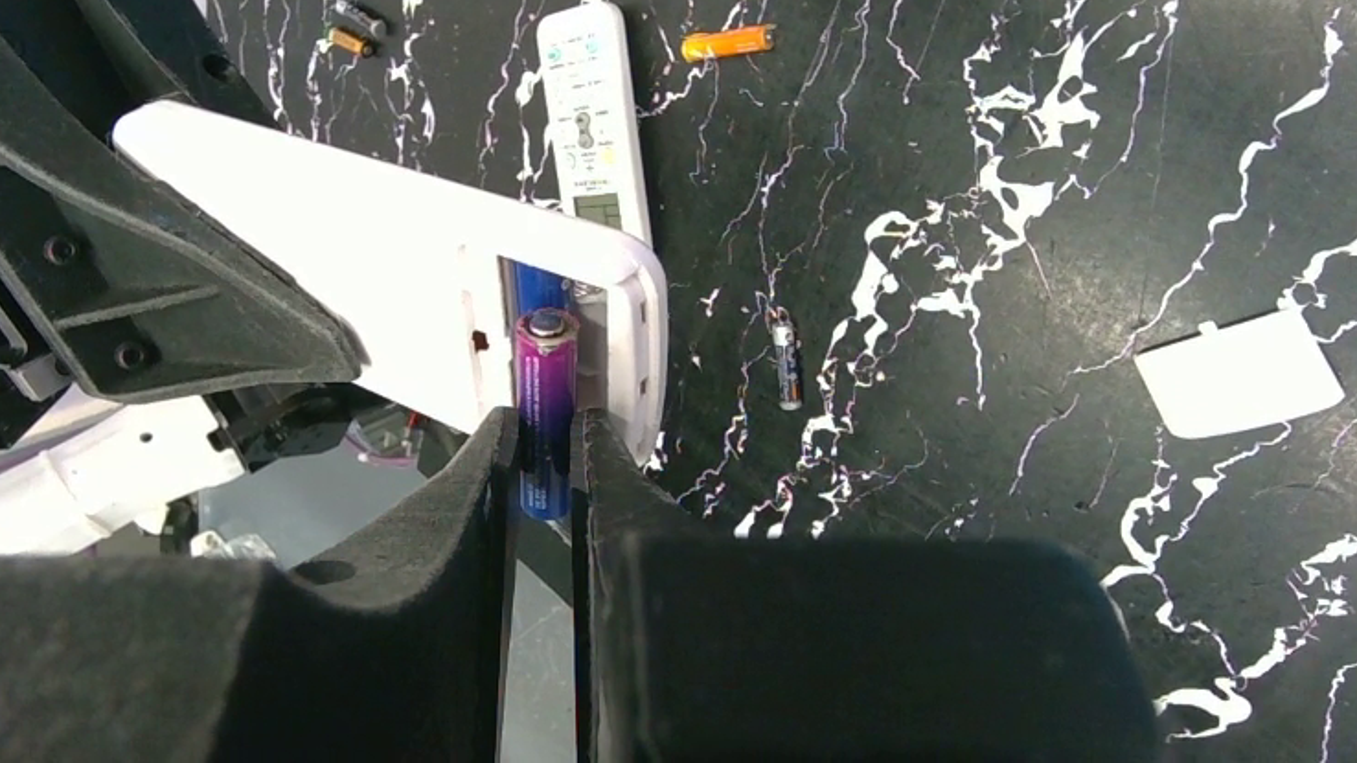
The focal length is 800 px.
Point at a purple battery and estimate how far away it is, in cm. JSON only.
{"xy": [548, 363], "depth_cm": 13.3}
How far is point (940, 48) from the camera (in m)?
0.308
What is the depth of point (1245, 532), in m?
0.286
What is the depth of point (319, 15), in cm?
54.9
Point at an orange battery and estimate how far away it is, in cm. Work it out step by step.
Location: (725, 45)
Edge pixels: (681, 49), (770, 38)
Size in the image = √((770 − 681)² + (49 − 38)²) = 90 px
Real size ≈ 4.2 cm
Distance = focal length × real size / size in the image = 800 × 4.2 / 90 = 37.3 cm
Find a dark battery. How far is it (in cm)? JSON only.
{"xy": [786, 363], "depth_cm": 38.1}
